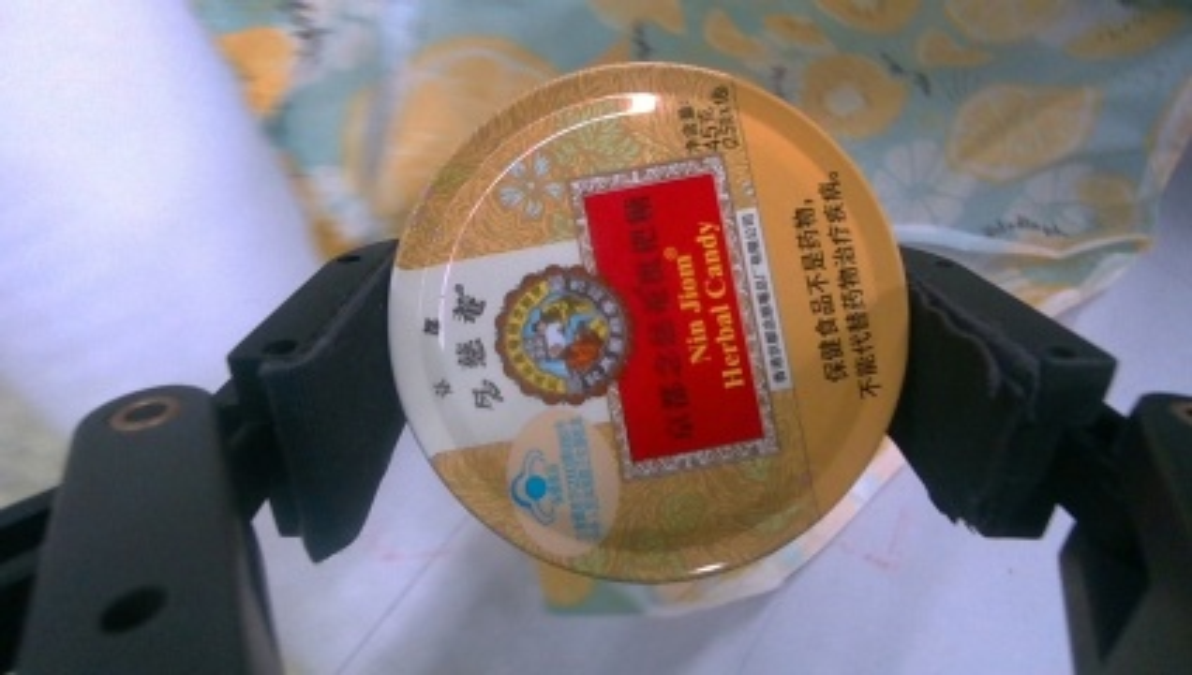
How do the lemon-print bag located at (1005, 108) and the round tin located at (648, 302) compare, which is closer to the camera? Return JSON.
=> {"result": "round tin"}
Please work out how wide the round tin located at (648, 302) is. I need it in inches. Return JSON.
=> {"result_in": 2.6}
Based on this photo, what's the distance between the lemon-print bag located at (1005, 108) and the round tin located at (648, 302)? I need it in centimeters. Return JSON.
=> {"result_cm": 25.1}
